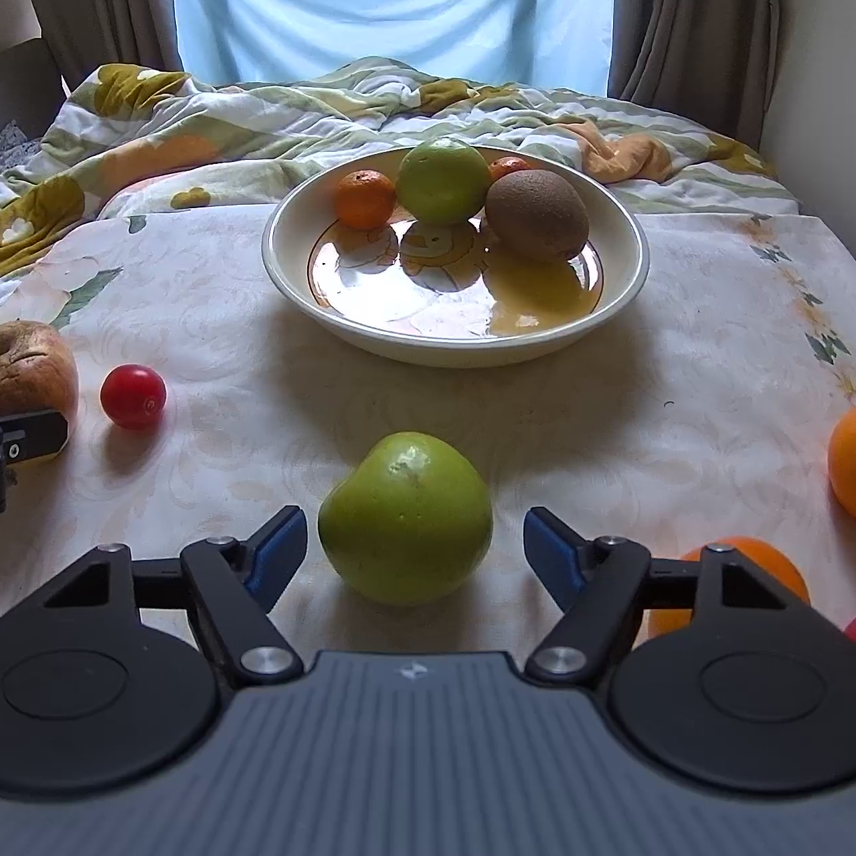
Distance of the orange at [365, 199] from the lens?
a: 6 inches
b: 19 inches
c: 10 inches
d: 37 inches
c: 10 inches
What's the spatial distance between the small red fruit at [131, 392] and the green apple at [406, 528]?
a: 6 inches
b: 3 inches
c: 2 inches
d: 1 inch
a: 6 inches
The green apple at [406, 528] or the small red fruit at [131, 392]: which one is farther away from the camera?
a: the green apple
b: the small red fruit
b: the small red fruit
